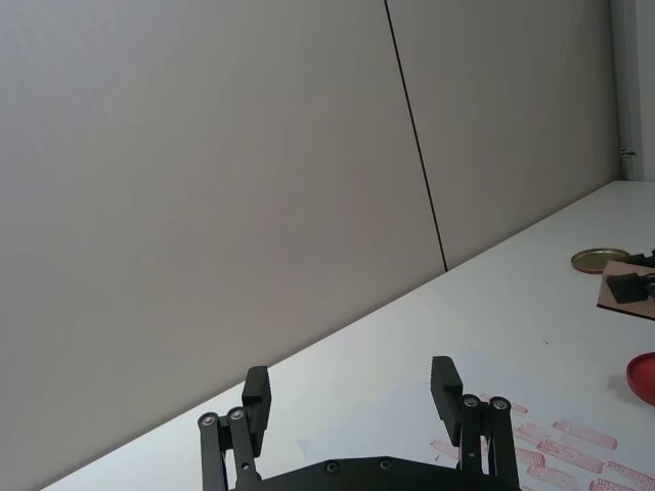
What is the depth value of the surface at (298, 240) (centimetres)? 50.8 centimetres
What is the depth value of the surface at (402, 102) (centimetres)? 54.5 centimetres
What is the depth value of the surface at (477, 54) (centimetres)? 58.7 centimetres
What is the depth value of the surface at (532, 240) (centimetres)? 63.4 centimetres
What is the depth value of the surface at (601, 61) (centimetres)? 71.0 centimetres
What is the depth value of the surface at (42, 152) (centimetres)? 37.6 centimetres
